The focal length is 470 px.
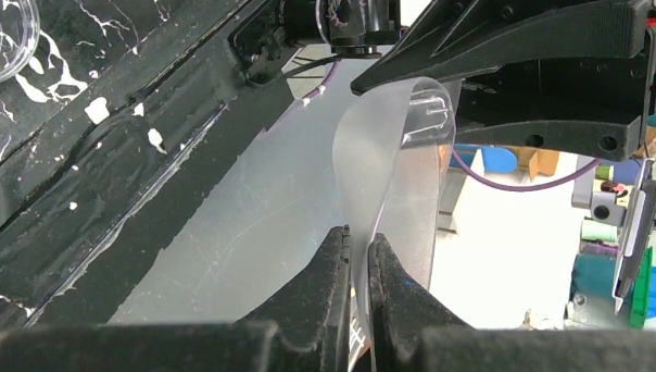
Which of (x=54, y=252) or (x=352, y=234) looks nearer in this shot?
(x=352, y=234)

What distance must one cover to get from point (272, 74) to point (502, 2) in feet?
1.21

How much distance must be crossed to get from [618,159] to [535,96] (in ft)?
0.17

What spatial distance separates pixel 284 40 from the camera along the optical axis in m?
0.55

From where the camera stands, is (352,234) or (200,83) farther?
(200,83)

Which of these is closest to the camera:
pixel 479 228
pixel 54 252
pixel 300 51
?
pixel 54 252

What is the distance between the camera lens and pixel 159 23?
42.7 cm

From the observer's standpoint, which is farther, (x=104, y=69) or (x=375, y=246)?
(x=104, y=69)

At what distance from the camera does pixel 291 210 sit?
0.62m

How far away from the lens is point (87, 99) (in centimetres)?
39.0

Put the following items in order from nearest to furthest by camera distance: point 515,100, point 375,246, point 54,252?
point 375,246 < point 515,100 < point 54,252

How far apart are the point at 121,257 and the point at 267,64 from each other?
255mm

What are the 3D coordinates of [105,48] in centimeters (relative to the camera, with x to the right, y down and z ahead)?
(-17.8, -11.1, 39.0)

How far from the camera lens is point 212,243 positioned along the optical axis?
1.674 feet

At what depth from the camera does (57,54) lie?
36.2 cm

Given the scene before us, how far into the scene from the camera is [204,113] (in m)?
0.48

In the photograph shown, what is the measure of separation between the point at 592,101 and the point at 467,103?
0.195 feet

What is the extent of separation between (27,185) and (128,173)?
3.12 inches

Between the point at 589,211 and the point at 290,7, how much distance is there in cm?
57.6

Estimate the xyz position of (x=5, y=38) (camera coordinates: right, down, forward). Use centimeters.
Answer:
(-21.8, -10.0, 33.3)

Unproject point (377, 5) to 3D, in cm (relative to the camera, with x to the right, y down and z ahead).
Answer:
(5.0, -18.1, 46.7)

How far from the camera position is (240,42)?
19.83 inches

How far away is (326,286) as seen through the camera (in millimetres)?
94
